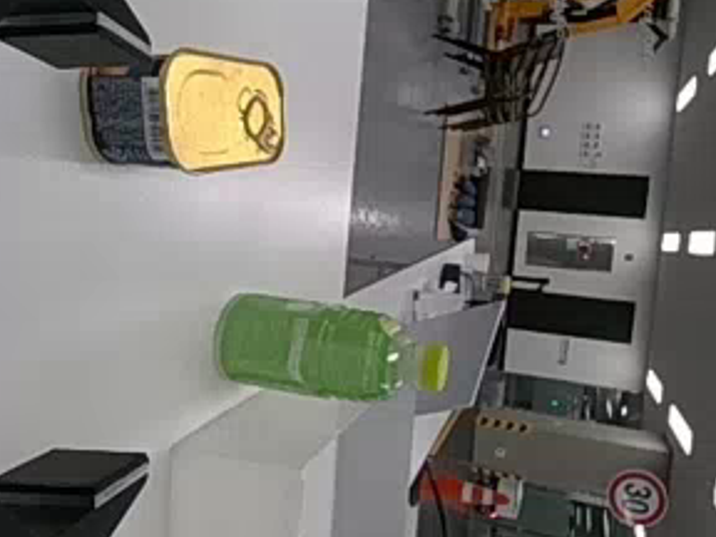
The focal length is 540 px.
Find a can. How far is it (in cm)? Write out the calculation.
Pixel: (190, 115)
Opposite edges: (178, 50), (188, 169)
Apparent size = √((188 − 178)² + (169 − 50)²) = 119 px
Real size ≈ 5.2 cm
Distance = focal length × real size / apparent size = 540 × 5.2 / 119 = 23.6 cm
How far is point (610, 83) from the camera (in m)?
7.608
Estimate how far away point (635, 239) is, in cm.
784.5
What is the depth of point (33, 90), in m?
0.221
